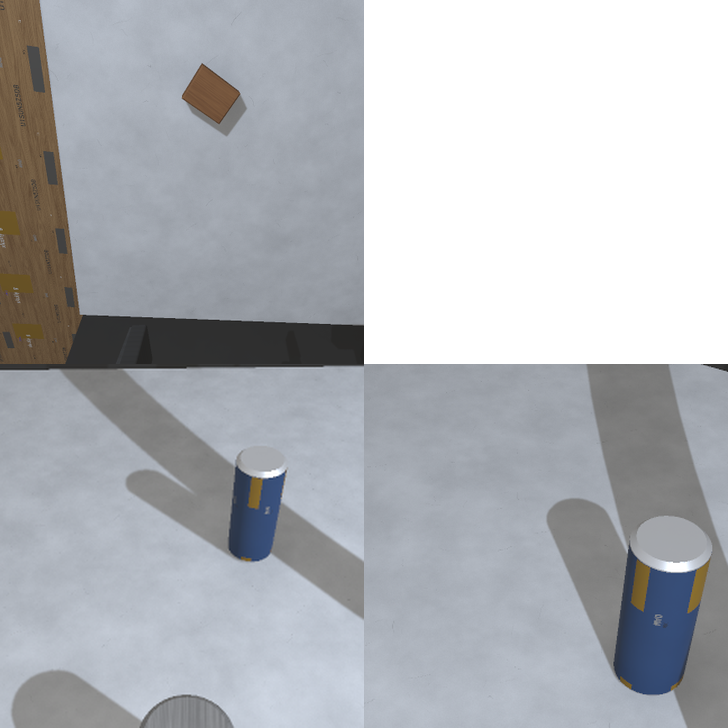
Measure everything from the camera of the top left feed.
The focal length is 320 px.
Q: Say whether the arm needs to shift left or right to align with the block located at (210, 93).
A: Left, that's it.
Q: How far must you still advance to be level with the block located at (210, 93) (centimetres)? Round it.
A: 23 centimetres ahead.
